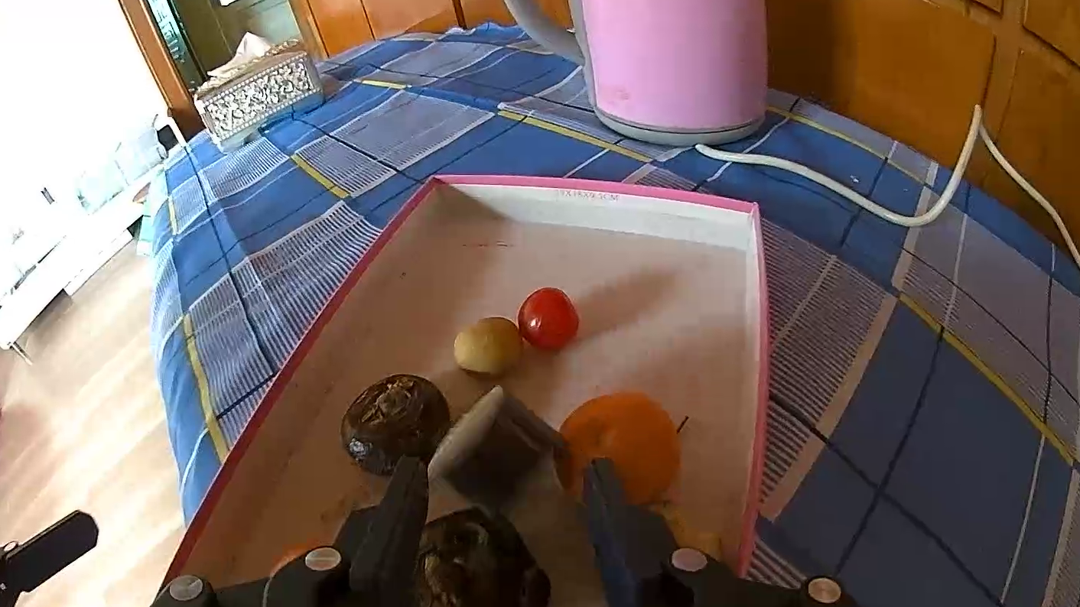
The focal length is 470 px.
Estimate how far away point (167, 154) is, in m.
1.64
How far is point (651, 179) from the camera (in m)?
0.28
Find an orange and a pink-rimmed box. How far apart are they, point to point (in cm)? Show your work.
Orange: pixel (627, 430), depth ≈ 13.8 cm
Pink-rimmed box: pixel (661, 271), depth ≈ 22.7 cm
Offset across the image ≈ 7.6 cm
Depth offset = 22.7 - 13.8 = 8.9 cm
Distance = √(offset across the image² + depth offset²) = √(7.6² + 8.9²) = 11.7 cm
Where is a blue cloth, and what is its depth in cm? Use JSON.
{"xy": [903, 381], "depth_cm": 16.3}
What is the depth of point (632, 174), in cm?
29.0
